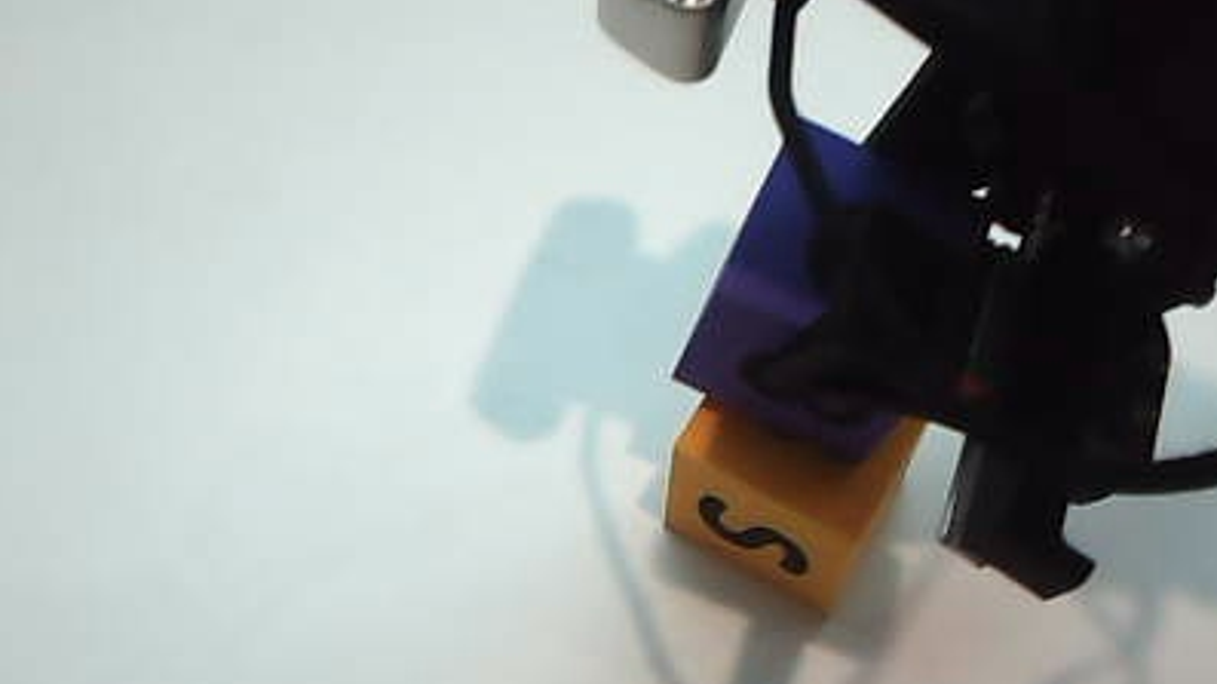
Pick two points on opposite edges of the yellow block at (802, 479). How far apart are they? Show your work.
Actual span ≈ 5.1 cm
Endpoints: (691, 422), (882, 521)
Apparent span = sqrt((882 - 691)^2 + (521 - 422)^2) = 215 px
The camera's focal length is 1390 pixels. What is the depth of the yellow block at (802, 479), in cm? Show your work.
Distance = focal length * actual span / apparent span = 1390 * 5.1 / 215 = 33.0 cm
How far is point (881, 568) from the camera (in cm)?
38.2
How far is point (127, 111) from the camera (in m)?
0.48
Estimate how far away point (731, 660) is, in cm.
36.9
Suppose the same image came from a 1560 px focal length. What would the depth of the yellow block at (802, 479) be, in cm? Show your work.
Distance = focal length * actual span / apparent span = 1560 * 5.1 / 215 = 37.0 cm
